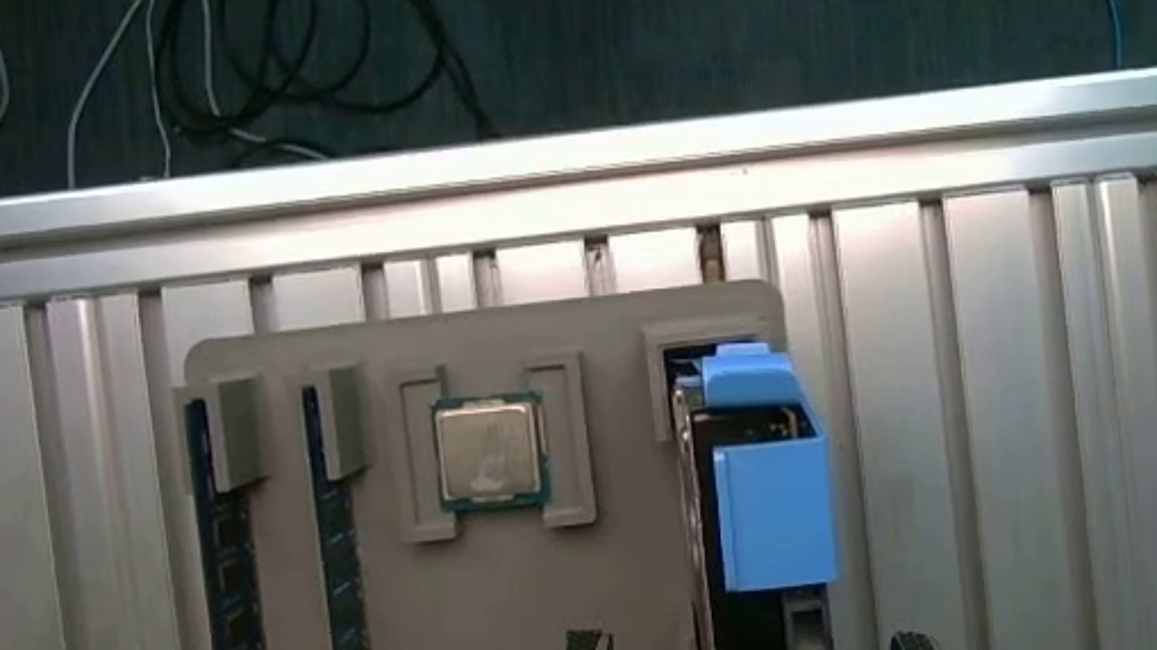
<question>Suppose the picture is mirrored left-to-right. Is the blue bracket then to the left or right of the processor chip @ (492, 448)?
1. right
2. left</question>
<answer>2. left</answer>
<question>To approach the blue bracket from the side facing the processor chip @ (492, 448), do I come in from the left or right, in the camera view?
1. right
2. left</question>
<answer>2. left</answer>
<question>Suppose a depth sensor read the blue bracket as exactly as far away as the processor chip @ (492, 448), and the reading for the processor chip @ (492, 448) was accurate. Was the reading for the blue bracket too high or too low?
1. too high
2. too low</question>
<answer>1. too high</answer>
